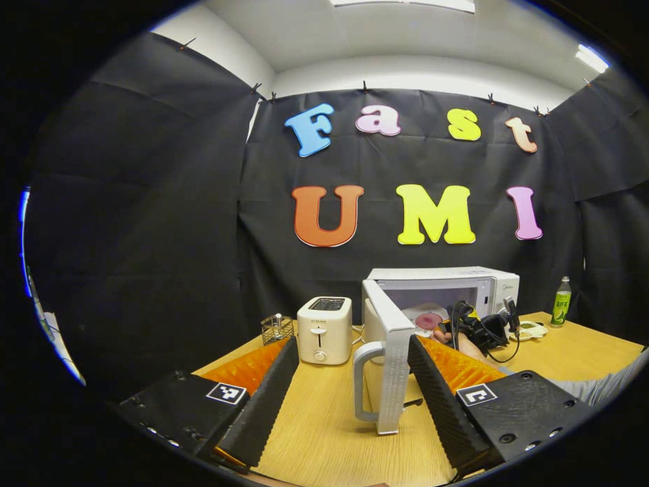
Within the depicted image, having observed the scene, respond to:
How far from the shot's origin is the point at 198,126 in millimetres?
773

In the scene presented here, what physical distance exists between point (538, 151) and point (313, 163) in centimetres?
133.9

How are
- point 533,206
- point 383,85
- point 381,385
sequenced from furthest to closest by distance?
1. point 383,85
2. point 533,206
3. point 381,385

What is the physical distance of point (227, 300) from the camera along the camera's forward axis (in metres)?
0.92

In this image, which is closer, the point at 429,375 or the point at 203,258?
the point at 429,375

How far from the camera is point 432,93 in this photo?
0.95m

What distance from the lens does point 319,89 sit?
112.7cm

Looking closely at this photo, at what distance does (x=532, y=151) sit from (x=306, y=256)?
144.6 centimetres

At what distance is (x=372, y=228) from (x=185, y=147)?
933mm

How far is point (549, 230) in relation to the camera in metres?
0.70

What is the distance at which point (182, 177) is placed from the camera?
2.462ft

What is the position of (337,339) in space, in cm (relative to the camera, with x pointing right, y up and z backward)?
(2.5, -26.6, -50.2)

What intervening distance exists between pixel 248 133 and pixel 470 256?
52.66 inches

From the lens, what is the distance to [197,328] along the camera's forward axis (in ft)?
2.53

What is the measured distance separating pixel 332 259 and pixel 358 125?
0.81 metres

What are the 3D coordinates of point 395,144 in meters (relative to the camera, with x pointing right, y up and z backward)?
(0.337, 0.567, -0.982)

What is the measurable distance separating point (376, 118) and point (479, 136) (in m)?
0.59

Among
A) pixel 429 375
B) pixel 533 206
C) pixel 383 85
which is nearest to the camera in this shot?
pixel 429 375

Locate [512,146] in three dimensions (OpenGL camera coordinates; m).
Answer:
(1.019, 0.638, -0.803)

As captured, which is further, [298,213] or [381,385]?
[298,213]

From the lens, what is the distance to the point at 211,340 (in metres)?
0.81

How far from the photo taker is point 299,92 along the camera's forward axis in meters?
1.16

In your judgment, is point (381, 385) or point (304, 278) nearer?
point (381, 385)
